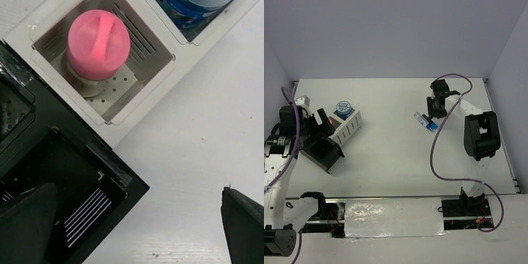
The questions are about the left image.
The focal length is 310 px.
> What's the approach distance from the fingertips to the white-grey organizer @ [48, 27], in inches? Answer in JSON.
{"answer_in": 4.6}
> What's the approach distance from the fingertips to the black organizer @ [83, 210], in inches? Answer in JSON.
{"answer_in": 2.5}
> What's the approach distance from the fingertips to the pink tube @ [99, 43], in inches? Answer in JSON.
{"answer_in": 3.8}
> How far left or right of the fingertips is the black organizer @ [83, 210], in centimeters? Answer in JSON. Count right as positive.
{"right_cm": -5.7}
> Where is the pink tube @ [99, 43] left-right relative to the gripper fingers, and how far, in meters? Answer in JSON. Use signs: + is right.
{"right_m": -0.027}
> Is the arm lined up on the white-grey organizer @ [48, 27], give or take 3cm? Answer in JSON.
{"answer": false}
